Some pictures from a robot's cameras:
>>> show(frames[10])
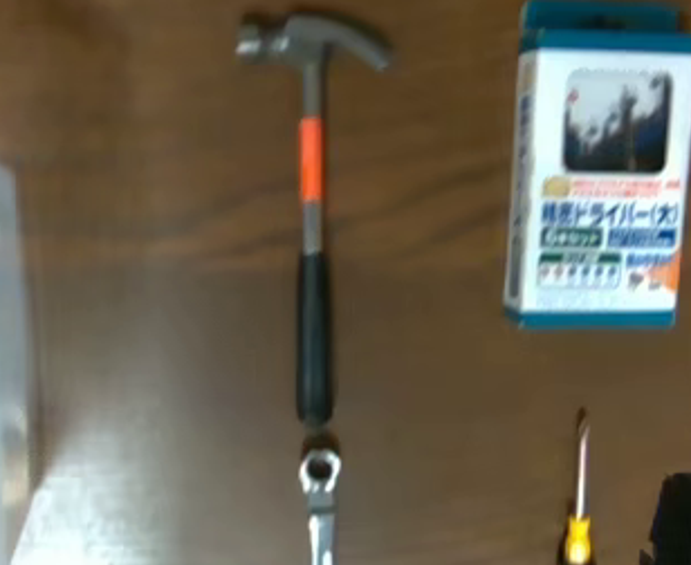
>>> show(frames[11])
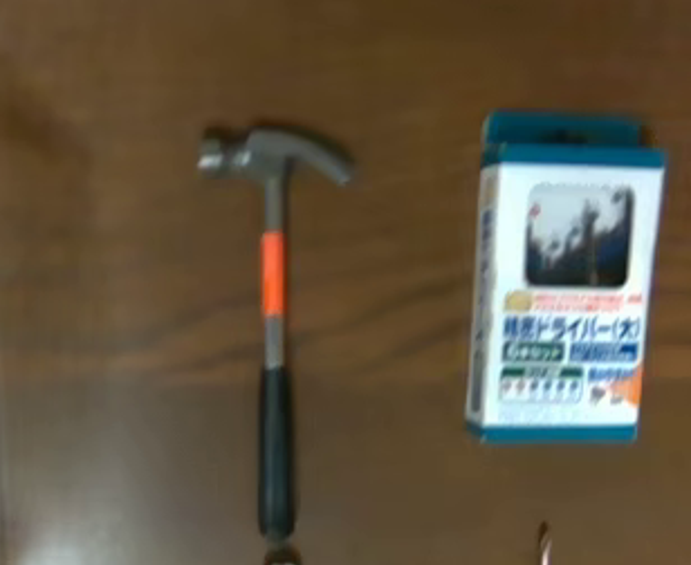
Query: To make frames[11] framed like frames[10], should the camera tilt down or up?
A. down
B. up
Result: A
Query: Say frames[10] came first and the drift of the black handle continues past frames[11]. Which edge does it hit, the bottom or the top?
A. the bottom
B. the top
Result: A
